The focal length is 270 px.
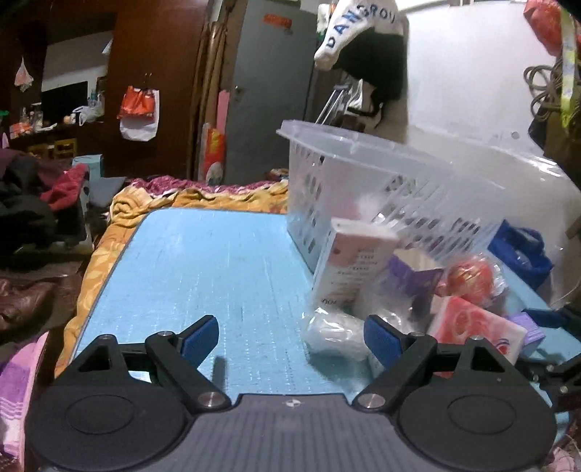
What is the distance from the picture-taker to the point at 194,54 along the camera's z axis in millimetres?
1590

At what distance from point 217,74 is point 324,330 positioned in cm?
263.8

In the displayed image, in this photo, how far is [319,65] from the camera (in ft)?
3.231

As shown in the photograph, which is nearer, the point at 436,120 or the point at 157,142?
the point at 436,120

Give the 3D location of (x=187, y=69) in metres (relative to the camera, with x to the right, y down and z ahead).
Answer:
(-0.813, -1.493, 1.649)

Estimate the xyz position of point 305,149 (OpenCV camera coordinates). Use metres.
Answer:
(0.014, -0.102, 0.238)

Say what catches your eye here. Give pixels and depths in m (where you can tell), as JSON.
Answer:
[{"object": "orange patterned blanket", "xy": [109, 236], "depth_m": 0.755}, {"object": "dark wardrobe", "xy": [153, 73], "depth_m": 1.568}, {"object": "clear plastic basket", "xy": [381, 189]}, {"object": "white-pink box", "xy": [352, 261], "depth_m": 0.189}, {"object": "blue mat", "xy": [203, 269], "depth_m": 0.236}, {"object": "white wall", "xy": [472, 91], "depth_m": 0.717}]

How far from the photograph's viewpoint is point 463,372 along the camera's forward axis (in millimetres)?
64

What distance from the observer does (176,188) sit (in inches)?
40.38

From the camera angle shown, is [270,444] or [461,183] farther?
[461,183]

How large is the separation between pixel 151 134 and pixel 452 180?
7.333 ft

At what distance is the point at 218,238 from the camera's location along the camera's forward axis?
0.939ft

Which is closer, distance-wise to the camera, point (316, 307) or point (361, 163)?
point (361, 163)

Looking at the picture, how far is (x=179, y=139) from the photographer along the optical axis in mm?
1943

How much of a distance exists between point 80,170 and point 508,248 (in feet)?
4.494

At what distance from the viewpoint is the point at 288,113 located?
7.868 feet

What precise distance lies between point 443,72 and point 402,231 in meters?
1.150

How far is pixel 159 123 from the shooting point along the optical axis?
1811 mm
